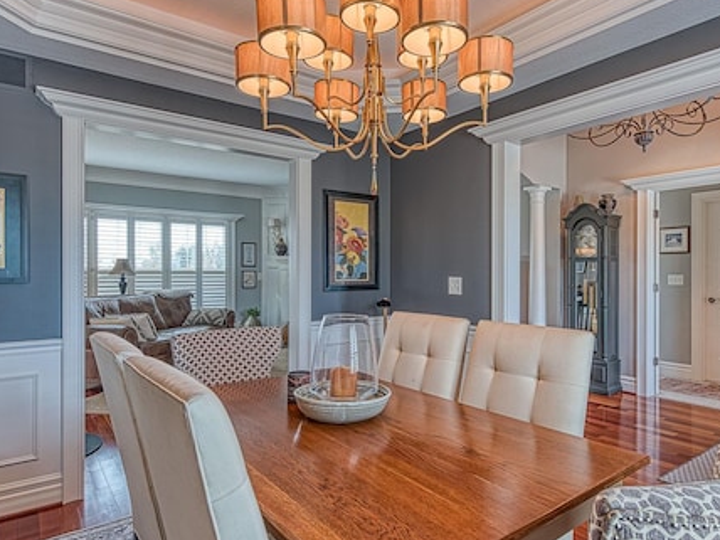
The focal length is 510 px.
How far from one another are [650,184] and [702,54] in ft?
8.76

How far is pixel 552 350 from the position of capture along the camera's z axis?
1769 mm

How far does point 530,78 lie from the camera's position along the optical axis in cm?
297

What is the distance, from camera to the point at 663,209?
5.73 meters

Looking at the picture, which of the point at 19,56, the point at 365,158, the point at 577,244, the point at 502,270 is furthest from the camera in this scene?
the point at 577,244

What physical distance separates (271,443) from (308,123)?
277 centimetres

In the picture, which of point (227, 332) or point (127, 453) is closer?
point (127, 453)

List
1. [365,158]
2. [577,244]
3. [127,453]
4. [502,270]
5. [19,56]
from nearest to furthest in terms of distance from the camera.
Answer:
[127,453] → [19,56] → [502,270] → [365,158] → [577,244]

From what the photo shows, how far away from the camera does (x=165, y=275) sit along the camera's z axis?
24.7 feet

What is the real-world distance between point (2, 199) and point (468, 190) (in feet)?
9.06

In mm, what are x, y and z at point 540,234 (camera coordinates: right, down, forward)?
(1798, -353, 4997)

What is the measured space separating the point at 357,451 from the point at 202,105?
2.60 meters

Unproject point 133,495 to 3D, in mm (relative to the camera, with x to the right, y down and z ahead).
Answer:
(-706, 704, 1597)

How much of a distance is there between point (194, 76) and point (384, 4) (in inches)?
71.1

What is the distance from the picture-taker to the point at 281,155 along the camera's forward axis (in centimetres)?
360

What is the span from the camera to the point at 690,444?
3.55 meters

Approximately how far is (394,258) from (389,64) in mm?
1544

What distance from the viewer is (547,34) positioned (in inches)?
100

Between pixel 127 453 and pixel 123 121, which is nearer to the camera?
pixel 127 453

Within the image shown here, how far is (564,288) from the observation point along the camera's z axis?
17.0 ft

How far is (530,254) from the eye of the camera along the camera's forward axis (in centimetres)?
498

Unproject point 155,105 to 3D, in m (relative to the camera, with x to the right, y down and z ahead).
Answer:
(-1.22, -0.99, 3.05)

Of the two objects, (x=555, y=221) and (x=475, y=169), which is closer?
(x=475, y=169)
